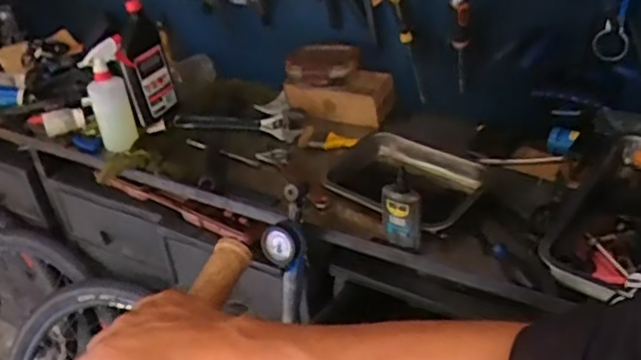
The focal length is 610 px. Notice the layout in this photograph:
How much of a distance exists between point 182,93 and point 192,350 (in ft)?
3.27

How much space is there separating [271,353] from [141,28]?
1008mm

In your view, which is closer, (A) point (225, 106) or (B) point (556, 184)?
(B) point (556, 184)

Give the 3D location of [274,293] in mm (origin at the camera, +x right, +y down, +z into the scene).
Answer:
(-83, 204, 1093)

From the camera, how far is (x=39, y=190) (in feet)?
4.67

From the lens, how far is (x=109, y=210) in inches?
52.12

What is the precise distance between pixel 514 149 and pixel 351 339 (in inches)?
31.90

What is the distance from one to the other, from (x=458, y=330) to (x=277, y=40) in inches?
39.32

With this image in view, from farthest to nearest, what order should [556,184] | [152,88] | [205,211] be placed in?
[152,88]
[205,211]
[556,184]

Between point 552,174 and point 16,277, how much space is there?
4.971 ft

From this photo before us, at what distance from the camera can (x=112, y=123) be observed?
1.23m

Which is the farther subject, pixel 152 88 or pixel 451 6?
pixel 152 88

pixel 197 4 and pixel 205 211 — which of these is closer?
pixel 205 211

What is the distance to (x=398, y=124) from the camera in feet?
3.90

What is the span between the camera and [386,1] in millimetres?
1121

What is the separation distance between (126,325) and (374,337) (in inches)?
7.32

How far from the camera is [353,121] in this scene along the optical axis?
123.2 centimetres

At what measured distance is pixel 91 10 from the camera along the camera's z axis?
5.325 feet

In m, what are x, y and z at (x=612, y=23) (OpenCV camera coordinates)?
(0.445, -0.238, 0.936)

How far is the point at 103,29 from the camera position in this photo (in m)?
1.62

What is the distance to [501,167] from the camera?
41.32 inches

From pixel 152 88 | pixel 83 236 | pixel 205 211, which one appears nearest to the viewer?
pixel 205 211

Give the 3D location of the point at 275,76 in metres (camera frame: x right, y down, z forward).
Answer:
(-0.105, -0.244, 1.425)
